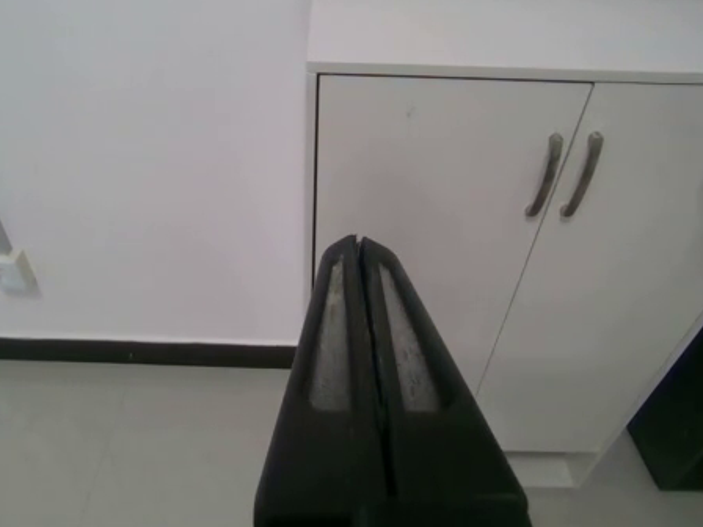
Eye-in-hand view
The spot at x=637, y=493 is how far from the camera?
98.7 centimeters.
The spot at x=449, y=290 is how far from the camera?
61.8 centimeters.
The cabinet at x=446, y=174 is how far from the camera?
51.3 centimeters.
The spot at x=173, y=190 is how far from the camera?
82.2 centimeters.
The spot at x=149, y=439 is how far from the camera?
96.8 centimeters.
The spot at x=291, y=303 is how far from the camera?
99.8 centimeters.
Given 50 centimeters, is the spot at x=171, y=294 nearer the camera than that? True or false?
False.
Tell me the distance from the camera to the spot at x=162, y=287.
96.1 centimeters.
